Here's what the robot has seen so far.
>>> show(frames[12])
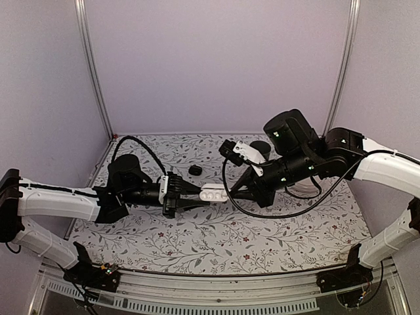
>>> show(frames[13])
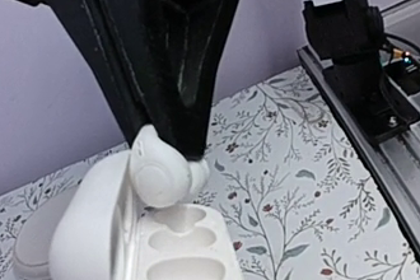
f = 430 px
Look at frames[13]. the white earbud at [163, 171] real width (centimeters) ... 1.9
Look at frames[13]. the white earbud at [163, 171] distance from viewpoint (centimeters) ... 11.0
